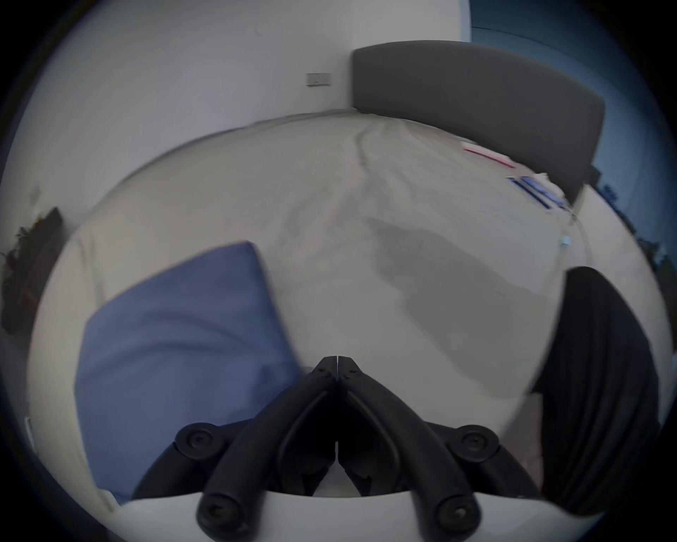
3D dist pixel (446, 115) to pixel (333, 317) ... 108.1 cm
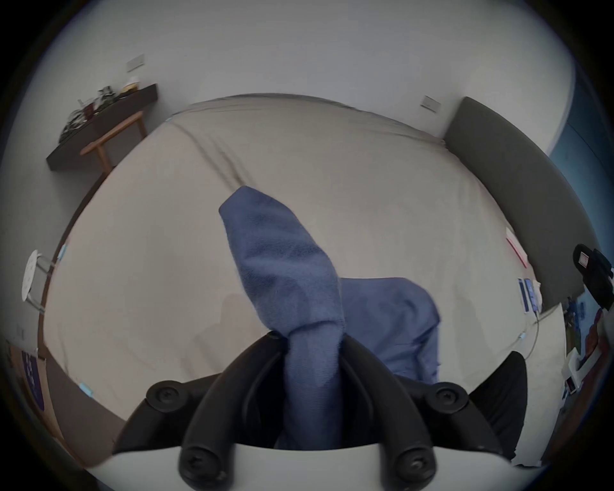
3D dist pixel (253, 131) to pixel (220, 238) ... 48.5 cm
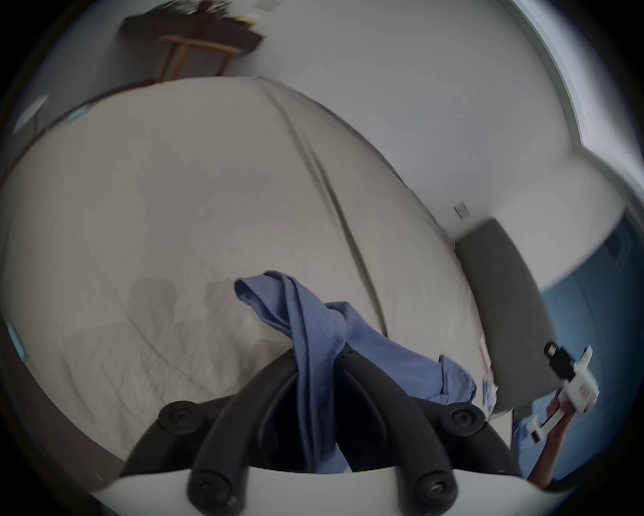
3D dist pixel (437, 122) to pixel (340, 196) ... 113.2 cm
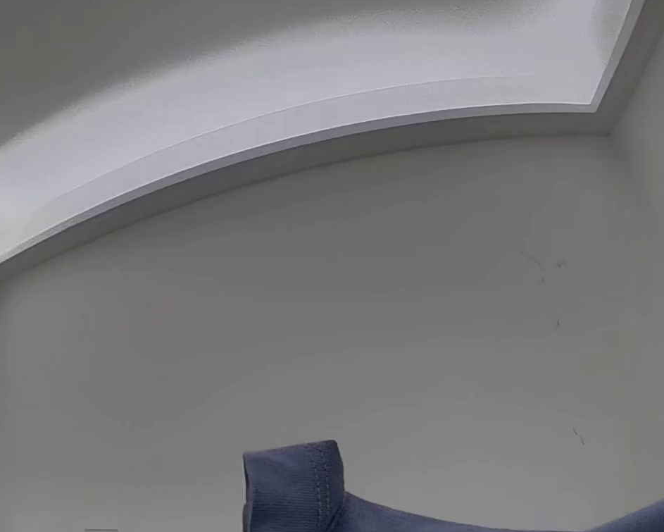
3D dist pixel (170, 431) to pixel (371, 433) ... 73.9 cm
